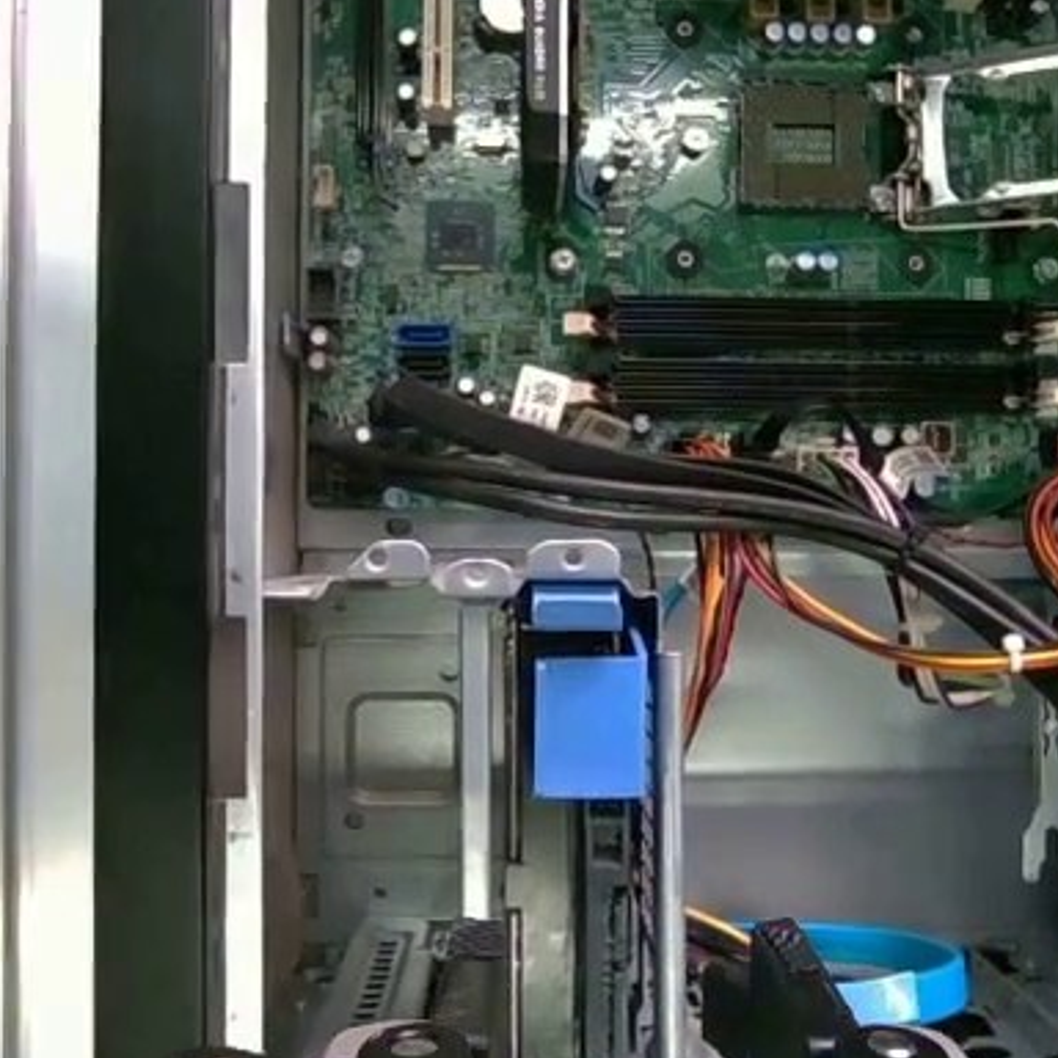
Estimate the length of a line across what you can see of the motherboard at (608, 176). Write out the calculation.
Physical size ≈ 22.0 cm
Endpoints: (311, 170), (1002, 186)
Size in the image = √((1002 − 311)² + (186 − 170)²) = 691 px
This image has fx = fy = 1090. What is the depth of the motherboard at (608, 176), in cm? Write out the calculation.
Depth = focal length × physical size ÷ size in the image = 1090 × 22.0 ÷ 691 = 34.7 cm
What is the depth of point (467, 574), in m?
0.203
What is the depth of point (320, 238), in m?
0.341
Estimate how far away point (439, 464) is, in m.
0.282
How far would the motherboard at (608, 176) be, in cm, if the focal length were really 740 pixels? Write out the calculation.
Depth = focal length × physical size ÷ size in the image = 740 × 22.0 ÷ 691 = 23.6 cm
